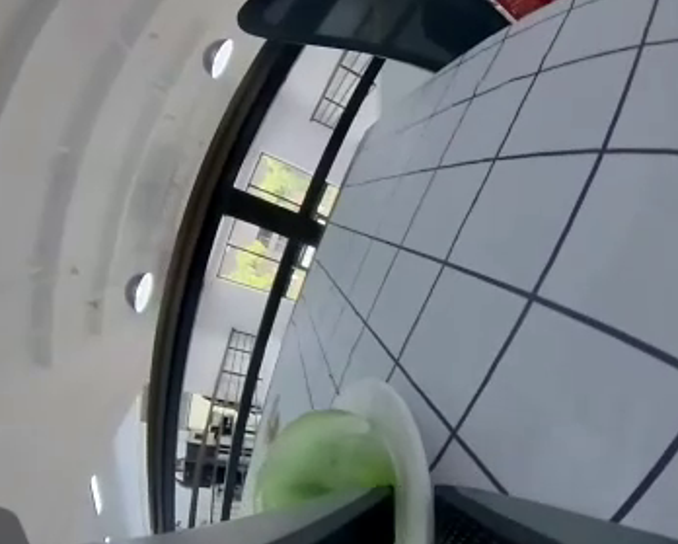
**Please give distance of the spot at (x=353, y=355) from the spot at (x=581, y=242).
(1) 7 inches
(2) 1 inch
(3) 3 inches
(4) 4 inches**
(1)

**checking depth order, the spot at (x=150, y=223) or the spot at (x=427, y=145) nearer the camera?
(1) the spot at (x=427, y=145)
(2) the spot at (x=150, y=223)**
(1)

**What is the depth value of the spot at (x=581, y=242)?
(1) 3 inches
(2) 1 inch
(3) 2 inches
(4) 6 inches**
(1)

**Does the spot at (x=207, y=199) appear deeper in the image than the spot at (x=640, y=523)?
(1) No
(2) Yes**
(2)

**closer to camera: the spot at (x=353, y=355) or the spot at (x=527, y=357)?
(1) the spot at (x=353, y=355)
(2) the spot at (x=527, y=357)**
(2)

**How far is the spot at (x=150, y=223) located from the spot at (x=207, y=199)?
(1) 329 inches
(2) 206 inches**
(2)

**how far between the spot at (x=527, y=357) and the spot at (x=427, y=145)
(1) 4 inches
(2) 6 inches
(3) 9 inches**
(3)

